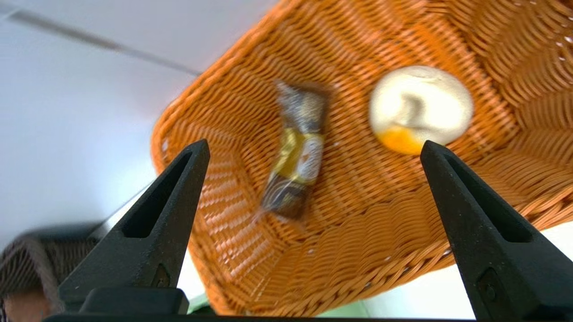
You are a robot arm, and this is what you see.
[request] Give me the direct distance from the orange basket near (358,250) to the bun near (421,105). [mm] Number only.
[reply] 112
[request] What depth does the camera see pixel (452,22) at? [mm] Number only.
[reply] 220
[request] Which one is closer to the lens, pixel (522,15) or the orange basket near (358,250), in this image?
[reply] pixel (522,15)
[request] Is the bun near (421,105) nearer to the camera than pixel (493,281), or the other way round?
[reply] pixel (493,281)
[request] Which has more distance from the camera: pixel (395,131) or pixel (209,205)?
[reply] pixel (209,205)
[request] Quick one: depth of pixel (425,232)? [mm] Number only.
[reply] 186
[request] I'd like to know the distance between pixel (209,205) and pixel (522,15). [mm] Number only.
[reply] 263
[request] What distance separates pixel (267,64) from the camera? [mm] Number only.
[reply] 237
